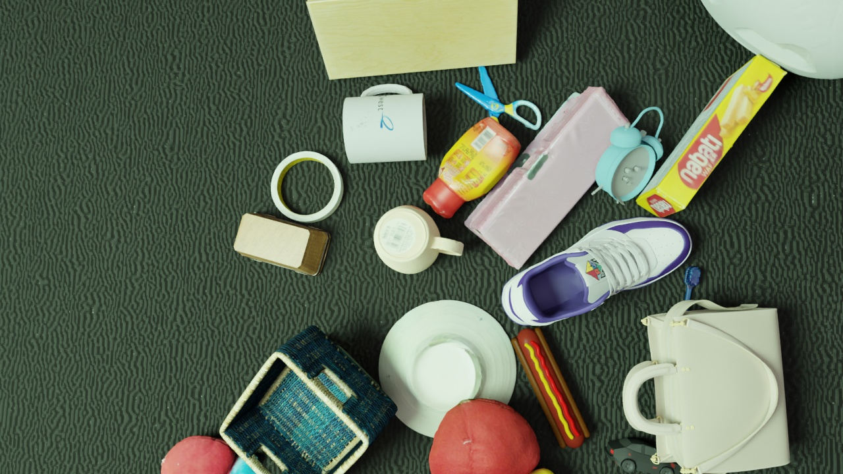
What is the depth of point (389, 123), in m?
0.74
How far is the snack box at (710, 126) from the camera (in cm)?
73.0
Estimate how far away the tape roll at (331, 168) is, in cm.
80.1
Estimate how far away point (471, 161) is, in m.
0.74
